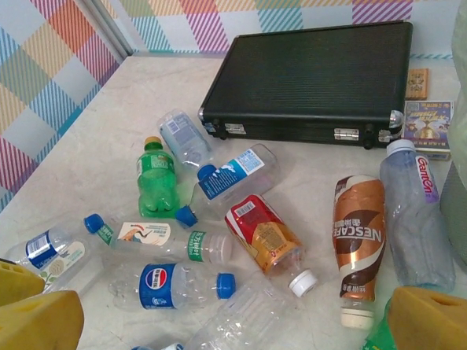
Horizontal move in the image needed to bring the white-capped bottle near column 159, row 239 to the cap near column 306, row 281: right.
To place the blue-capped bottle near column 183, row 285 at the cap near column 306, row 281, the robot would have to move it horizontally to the right in the image.
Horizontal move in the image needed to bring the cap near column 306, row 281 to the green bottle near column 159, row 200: left.
